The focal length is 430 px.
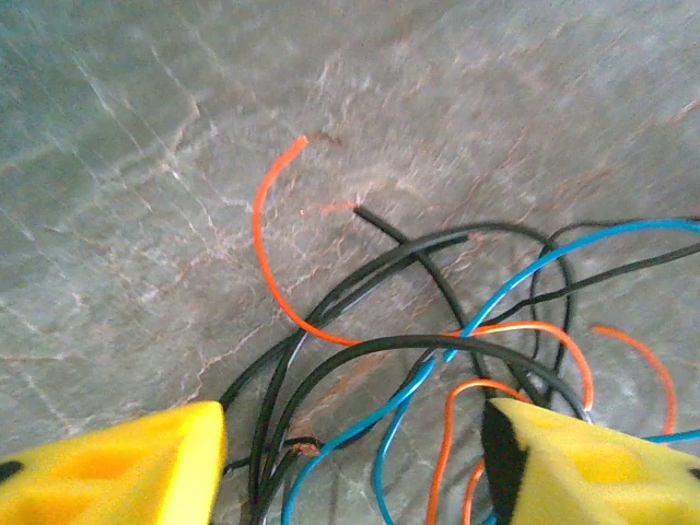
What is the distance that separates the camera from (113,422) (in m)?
0.114

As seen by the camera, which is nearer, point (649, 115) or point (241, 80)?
point (241, 80)

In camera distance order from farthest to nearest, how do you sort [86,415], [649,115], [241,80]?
[649,115] → [241,80] → [86,415]

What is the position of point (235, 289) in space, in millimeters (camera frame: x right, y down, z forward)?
(-32, 8, 126)

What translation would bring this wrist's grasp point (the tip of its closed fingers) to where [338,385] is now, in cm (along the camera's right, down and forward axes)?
(-0.3, 0.2, 3.4)

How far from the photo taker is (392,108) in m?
0.147

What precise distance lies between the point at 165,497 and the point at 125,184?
9.0cm

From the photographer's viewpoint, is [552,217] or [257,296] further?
[552,217]

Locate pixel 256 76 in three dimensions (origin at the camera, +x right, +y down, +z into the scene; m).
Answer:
(-0.029, -0.061, 0.139)

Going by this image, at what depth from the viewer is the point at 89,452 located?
0.071m

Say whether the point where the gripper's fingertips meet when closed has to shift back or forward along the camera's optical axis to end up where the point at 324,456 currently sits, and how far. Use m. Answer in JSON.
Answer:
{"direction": "forward", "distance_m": 0.029}

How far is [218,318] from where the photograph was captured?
124 millimetres

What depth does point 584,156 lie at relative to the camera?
16.1cm

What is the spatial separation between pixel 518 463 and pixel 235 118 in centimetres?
11.9

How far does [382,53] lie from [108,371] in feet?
0.436

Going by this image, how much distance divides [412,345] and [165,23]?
0.418 ft

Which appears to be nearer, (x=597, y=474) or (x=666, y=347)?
(x=597, y=474)

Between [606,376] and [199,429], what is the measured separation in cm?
13.6

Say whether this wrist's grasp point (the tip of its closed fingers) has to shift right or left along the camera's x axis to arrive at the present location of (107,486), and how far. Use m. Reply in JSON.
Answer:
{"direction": "left", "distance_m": 0.034}

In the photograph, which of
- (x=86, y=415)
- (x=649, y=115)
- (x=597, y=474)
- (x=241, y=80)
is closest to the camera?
(x=597, y=474)

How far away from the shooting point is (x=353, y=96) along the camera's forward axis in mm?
145

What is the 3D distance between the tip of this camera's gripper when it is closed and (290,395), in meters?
0.035

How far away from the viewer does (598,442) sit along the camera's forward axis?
70 millimetres

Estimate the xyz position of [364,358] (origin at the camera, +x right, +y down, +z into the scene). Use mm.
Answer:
(6, 29, 131)

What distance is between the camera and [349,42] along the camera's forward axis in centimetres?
14.8

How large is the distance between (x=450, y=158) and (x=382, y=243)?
40 mm

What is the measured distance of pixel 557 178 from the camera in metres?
0.157
